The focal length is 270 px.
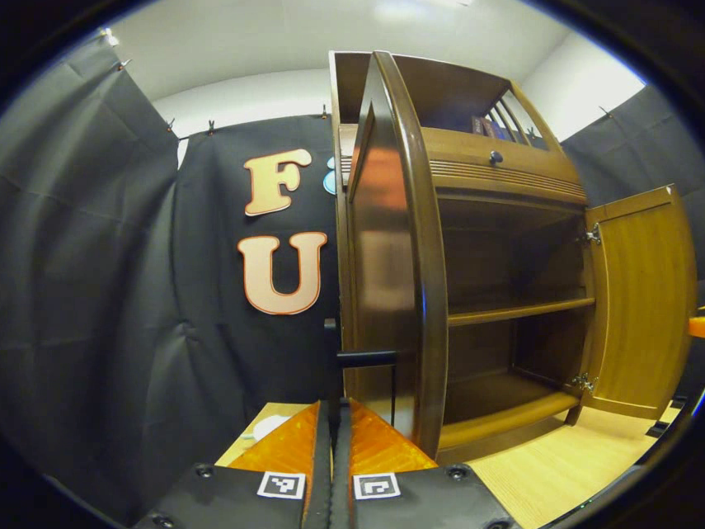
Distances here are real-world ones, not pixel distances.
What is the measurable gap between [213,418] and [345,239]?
103.8 centimetres

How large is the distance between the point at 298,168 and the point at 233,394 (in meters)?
1.160

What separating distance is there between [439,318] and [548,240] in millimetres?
741

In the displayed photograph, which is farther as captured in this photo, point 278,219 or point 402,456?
point 278,219

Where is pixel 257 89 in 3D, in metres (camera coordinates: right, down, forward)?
(-0.558, -1.254, 1.222)

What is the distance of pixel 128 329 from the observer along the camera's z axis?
2.010 feet

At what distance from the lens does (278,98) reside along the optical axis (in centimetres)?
120.5

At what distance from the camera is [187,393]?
755 millimetres

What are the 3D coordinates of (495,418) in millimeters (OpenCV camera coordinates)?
(358, 414, 468)

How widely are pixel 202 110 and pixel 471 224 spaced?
1670mm

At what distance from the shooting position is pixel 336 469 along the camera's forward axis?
0.204 ft

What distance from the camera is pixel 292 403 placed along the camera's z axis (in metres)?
0.992

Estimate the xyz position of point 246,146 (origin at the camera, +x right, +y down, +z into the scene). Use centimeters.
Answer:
(-50.1, -66.4, 109.7)

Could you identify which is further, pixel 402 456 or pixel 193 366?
pixel 193 366

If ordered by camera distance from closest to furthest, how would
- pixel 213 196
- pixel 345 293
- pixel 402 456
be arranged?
pixel 402 456, pixel 345 293, pixel 213 196

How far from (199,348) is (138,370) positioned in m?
0.318

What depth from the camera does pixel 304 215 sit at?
1029 millimetres

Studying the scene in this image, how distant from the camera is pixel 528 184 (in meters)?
0.437

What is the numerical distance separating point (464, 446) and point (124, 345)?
39.54 inches

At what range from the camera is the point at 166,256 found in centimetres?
87.0

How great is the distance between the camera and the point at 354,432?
0.302 ft

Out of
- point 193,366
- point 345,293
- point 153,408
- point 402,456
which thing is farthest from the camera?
point 193,366

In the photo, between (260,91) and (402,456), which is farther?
(260,91)
